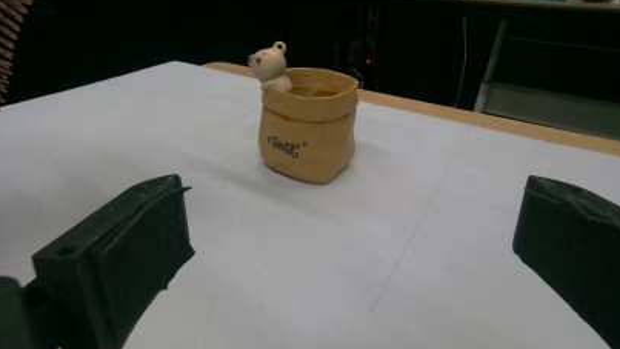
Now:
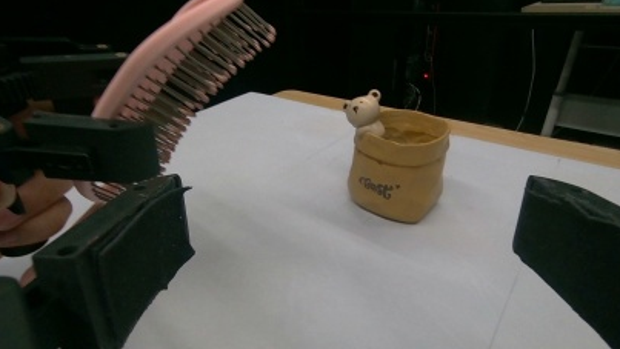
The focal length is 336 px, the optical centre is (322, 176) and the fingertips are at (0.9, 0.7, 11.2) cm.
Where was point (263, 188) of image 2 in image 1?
[171, 152]
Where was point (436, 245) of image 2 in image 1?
[343, 203]
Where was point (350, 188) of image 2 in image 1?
[261, 150]
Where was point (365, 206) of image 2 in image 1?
[277, 169]
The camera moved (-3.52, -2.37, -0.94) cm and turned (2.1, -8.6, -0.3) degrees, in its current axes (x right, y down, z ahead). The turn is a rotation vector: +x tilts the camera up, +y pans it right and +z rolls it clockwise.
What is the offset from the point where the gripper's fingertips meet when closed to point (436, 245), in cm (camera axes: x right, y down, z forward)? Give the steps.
Same point in image 1: (343, 203)
Lens distortion: small
Corrected for the turn = (343, 203) rotated by (-2.1, 8.6, 0.3) degrees = (395, 216)
Shift in x = 395 − 436 = -41 px
Pixels from centre = 395 − 322 = 73 px
Depth = (focal length × move right − pixels from centre × move ahead) / shift = (336 × (-3.52) − 73 × (-0.94)) / (-41) = (-1182.72 − (-68.62)) / (-41) = -1114.1 / (-41) = 27.2 cm
Right of the camera = (x − centre x) × depth / focal length = (436 − 322) × 27.2 / 336 = 9.2 cm
Down from the camera = (y − centre y) × depth / focal length = (245 − 176) × 27.2 / 336 = 5.6 cm
Offset = (right, down, depth) − fingertips = (9.2, 5.6, 27.2) − (0.9, 0.7, 11.2) = (8.3, 4.9, 16.0) cm
Between the fingers? no
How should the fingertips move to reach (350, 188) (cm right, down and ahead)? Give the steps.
Same point in image 1: (261, 150)
Lens distortion: small
Corrected for the turn = (261, 150) rotated by (-2.1, 8.6, 0.3) degrees = (312, 163)
Shift in x = 312 − 350 = -38 px
Pixels from centre = 312 − 322 = -10 px
Depth = (focal length × move right − pixels from centre × move ahead) / shift = (336 × (-3.52) − (-10) × (-0.94)) / (-38) = (-1182.72 − 9.4) / (-38) = -1192.12 / (-38) = 31.4 cm
Right of the camera = (x − centre x) × depth / focal length = (350 − 322) × 31.4 / 336 = 2.6 cm
Down from the camera = (y − centre y) × depth / focal length = (188 − 176) × 31.4 / 336 = 1.1 cm
Offset = (right, down, depth) − fingertips = (2.6, 1.1, 31.4) − (0.9, 0.7, 11.2) = (1.7, 0.4, 20.2) cm
Between the fingers? no
